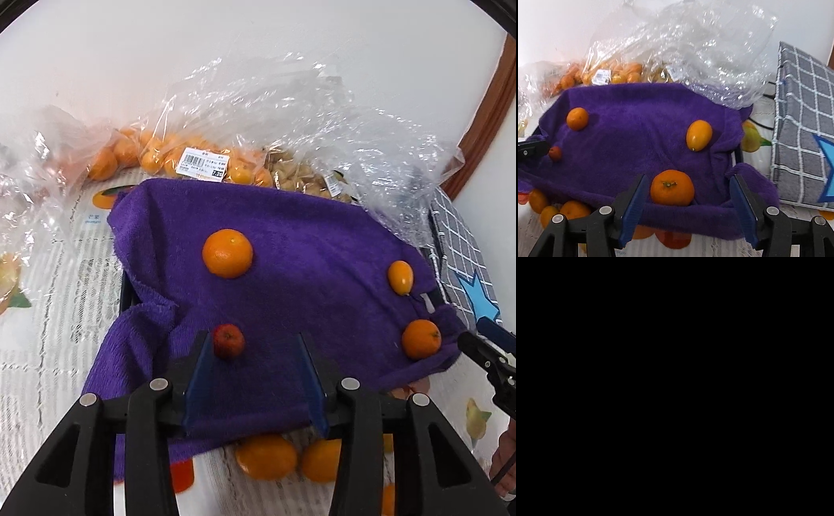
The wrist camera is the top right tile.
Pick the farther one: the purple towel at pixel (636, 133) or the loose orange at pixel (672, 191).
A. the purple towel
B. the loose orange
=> A
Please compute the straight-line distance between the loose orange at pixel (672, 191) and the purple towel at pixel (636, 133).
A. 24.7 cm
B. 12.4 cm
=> B
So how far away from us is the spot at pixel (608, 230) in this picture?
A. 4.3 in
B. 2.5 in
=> B
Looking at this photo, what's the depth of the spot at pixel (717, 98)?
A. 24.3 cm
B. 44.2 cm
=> A
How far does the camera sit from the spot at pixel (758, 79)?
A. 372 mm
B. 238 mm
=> B
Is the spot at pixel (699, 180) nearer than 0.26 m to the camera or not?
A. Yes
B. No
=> A
